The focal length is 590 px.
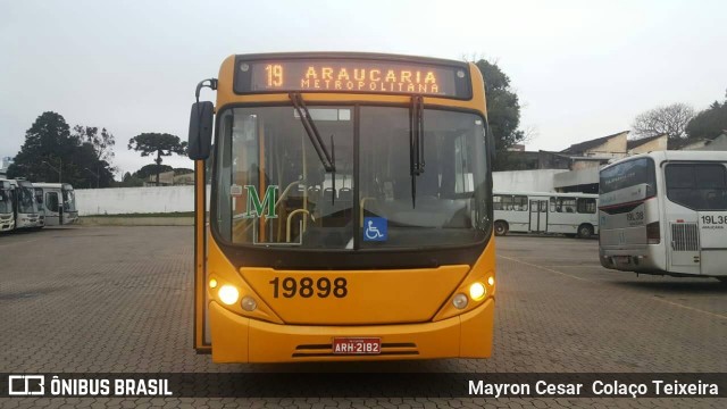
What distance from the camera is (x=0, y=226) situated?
28266 millimetres

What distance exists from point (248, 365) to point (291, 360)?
142cm

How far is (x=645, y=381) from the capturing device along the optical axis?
5398 mm

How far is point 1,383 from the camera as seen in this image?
514 centimetres

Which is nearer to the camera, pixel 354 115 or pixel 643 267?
pixel 354 115

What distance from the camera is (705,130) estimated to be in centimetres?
5734

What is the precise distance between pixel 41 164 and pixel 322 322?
77.6 m

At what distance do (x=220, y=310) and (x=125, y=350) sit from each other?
241cm

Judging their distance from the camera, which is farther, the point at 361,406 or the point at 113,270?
the point at 113,270

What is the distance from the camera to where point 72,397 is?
4832 mm

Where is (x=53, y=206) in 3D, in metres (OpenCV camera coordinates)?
(-19.19, 0.11, 36.75)

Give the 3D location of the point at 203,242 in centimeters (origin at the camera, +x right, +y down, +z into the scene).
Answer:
(-137, 33, 509)

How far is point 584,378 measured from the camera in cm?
543

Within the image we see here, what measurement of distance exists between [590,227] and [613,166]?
73.8ft

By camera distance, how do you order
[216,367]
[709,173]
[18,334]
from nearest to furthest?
[216,367]
[18,334]
[709,173]

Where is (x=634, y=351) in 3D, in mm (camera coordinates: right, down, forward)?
(2977, 1617, 6516)

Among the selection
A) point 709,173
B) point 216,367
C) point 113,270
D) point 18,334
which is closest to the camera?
point 216,367

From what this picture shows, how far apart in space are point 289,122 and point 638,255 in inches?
355

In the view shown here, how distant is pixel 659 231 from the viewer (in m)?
11.0

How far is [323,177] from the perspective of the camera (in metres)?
4.79

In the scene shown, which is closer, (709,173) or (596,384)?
(596,384)

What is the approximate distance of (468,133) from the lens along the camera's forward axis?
5.08 m

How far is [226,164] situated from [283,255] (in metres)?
0.91
